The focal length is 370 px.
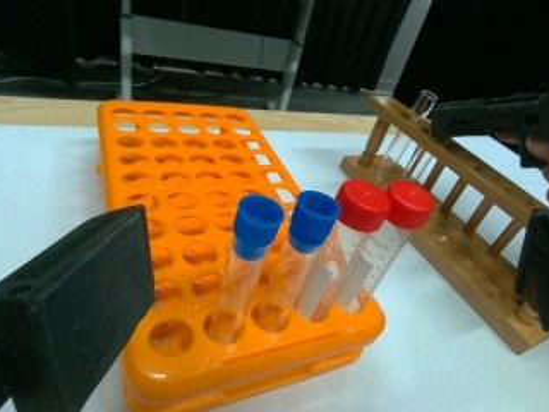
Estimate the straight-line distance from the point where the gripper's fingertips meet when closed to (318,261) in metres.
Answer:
0.050

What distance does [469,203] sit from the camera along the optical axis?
1.359ft

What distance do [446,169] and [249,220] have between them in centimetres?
42.7

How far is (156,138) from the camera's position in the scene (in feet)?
0.909

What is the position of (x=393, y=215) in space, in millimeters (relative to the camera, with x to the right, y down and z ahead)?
(48, 4, 148)

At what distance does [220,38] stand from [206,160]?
1561 mm

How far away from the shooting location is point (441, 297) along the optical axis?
28.1cm

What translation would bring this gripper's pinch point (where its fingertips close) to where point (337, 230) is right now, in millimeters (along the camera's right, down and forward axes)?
(7, 2, 31)

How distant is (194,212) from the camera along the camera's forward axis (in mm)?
222

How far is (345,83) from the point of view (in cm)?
260.4

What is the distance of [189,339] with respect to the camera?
0.158 meters

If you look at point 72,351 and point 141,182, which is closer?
point 72,351

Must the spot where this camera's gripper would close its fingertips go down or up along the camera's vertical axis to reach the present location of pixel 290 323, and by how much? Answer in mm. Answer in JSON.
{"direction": "down", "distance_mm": 47}

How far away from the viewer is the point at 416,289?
0.283 m

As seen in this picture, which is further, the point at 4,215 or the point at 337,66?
the point at 337,66

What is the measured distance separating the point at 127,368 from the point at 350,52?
2613 millimetres

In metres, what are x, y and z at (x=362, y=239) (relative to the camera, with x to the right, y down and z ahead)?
(0.035, 0.013, 0.144)

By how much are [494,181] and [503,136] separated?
36mm

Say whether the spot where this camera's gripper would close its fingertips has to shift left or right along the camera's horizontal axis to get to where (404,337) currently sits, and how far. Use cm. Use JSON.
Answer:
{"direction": "right", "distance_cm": 7.0}

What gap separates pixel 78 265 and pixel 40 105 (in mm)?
416

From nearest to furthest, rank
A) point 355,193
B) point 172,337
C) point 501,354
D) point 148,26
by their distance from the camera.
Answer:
point 355,193 < point 172,337 < point 501,354 < point 148,26

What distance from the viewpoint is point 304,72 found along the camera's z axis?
2426 millimetres

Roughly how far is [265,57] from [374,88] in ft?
4.077

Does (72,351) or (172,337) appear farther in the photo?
(172,337)

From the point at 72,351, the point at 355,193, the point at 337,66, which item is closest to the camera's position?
the point at 72,351

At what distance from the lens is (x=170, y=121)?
0.994ft

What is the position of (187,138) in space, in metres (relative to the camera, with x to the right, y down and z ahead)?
(-0.065, -0.051, 0.287)
